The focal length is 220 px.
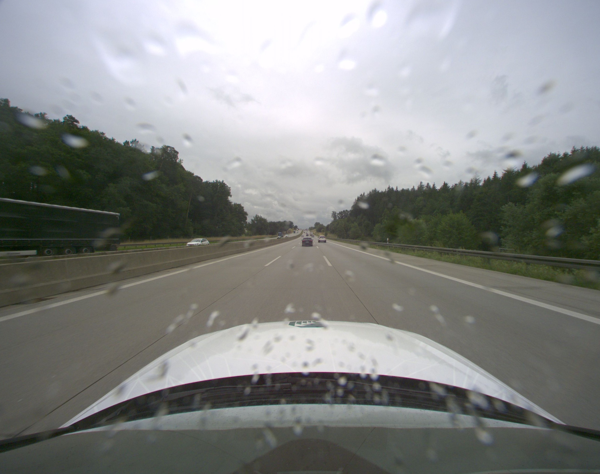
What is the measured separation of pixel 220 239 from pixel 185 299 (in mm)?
70529

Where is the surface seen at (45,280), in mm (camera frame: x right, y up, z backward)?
(-7248, -1247, -6303)

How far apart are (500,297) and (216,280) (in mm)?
8426

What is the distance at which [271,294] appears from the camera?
6056 mm

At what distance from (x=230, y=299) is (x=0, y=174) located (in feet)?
218

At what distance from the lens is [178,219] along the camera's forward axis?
78.8 meters

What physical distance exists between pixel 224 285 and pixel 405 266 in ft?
28.7

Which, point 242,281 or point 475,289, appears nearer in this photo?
point 475,289

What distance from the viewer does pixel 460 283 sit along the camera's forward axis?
7.15 m

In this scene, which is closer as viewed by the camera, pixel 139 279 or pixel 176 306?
pixel 176 306

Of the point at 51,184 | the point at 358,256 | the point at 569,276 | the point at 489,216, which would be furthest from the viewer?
the point at 489,216

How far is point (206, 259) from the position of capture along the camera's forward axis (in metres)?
15.9

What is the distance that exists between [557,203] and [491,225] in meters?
44.1

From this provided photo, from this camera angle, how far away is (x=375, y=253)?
19.6 metres

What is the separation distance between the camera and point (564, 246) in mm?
23281

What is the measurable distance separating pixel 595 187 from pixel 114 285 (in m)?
40.1

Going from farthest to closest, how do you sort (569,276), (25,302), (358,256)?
(358,256) → (569,276) → (25,302)

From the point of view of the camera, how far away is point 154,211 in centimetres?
6492

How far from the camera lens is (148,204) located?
58143mm

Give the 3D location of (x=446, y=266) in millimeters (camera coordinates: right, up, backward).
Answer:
(7111, -1498, -11221)

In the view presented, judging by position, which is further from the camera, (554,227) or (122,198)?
(122,198)

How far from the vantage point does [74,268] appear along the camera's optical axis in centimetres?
710

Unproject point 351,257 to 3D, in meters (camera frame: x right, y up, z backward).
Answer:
(3.50, -1.57, -16.60)
